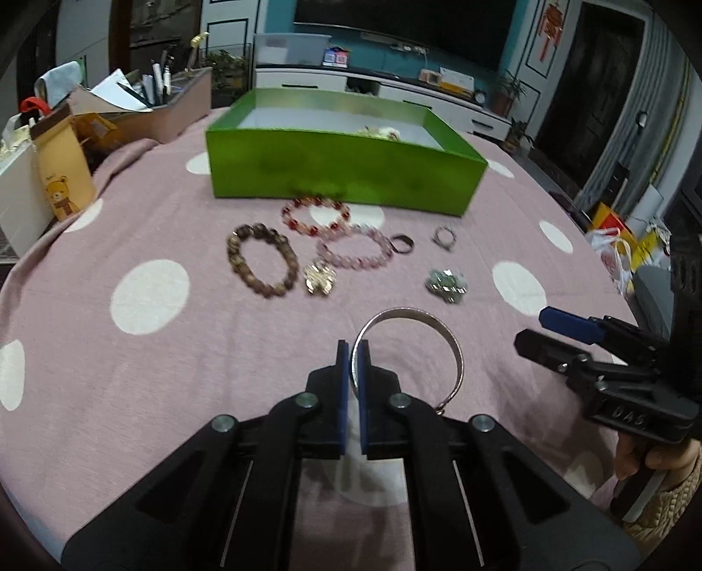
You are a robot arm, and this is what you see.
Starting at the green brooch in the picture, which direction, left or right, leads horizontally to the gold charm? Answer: left
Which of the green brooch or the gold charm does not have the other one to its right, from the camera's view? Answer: the green brooch
